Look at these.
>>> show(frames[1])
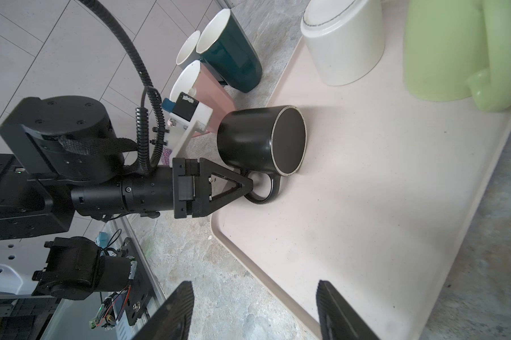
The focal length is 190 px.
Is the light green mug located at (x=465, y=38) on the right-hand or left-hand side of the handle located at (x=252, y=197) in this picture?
right
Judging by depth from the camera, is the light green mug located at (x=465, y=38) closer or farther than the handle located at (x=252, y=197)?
closer
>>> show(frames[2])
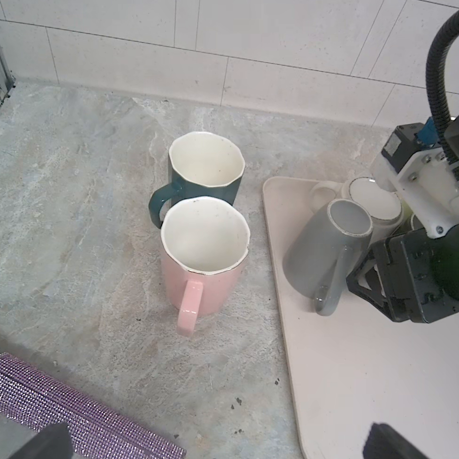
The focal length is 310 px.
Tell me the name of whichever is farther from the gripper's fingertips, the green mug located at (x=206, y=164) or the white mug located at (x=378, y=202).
the white mug
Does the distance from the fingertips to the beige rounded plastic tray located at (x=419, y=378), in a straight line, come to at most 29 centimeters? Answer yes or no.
no
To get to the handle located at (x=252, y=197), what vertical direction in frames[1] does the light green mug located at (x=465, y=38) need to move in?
down
